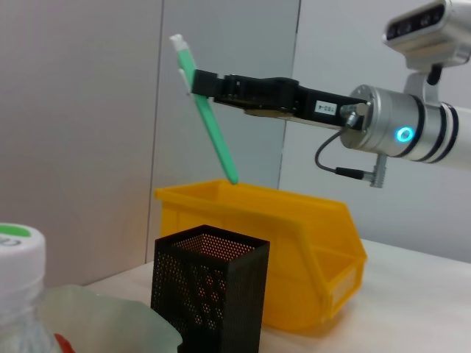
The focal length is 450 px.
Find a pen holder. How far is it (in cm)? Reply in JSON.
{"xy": [208, 282], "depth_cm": 34.2}
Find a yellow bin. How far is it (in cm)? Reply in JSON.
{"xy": [303, 296], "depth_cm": 43.8}
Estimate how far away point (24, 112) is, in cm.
43.0
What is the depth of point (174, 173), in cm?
64.0
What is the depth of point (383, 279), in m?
0.65
